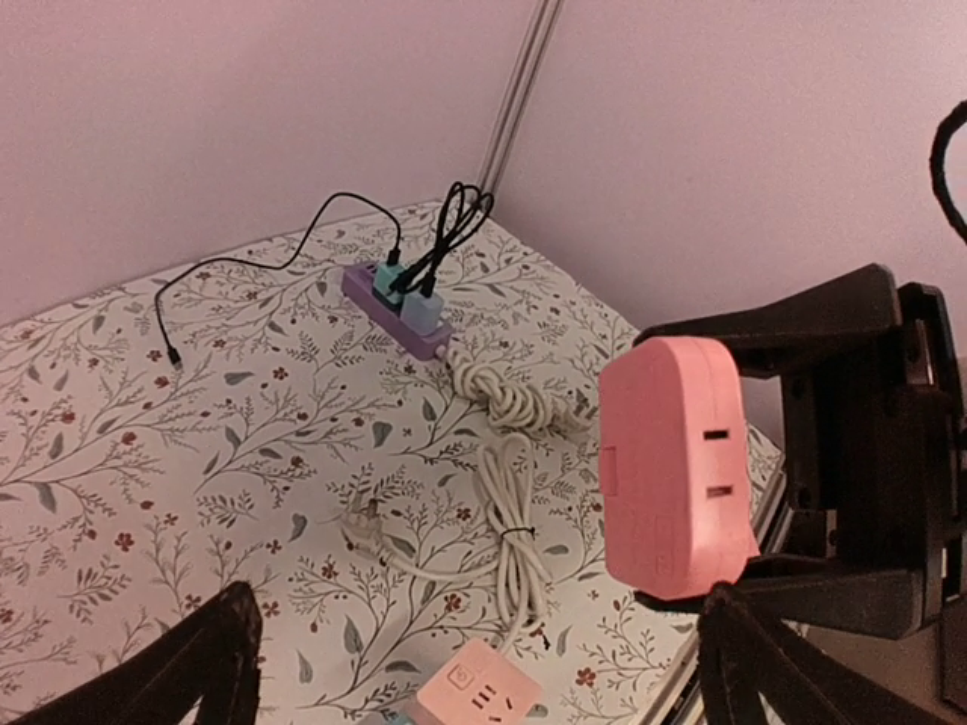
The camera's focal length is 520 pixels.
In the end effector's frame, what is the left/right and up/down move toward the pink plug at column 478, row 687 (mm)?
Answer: left 1, down 207
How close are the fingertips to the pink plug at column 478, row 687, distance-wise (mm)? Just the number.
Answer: 228
